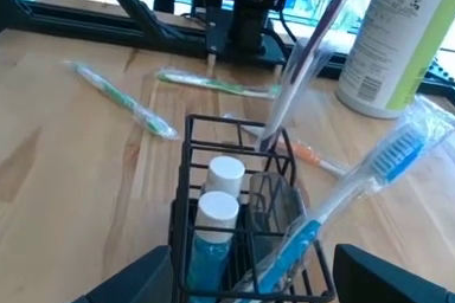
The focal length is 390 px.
1. If this photo were rotated 360 degrees, which side would the toothbrush near 388,161 be on, left or right?
A: right
B: left
A
2. A tray lid slides in from the camera's right side. Which is hidden first: the toothbrush near 388,161 or the blue bottle near 217,204?
A: the toothbrush
B: the blue bottle
A
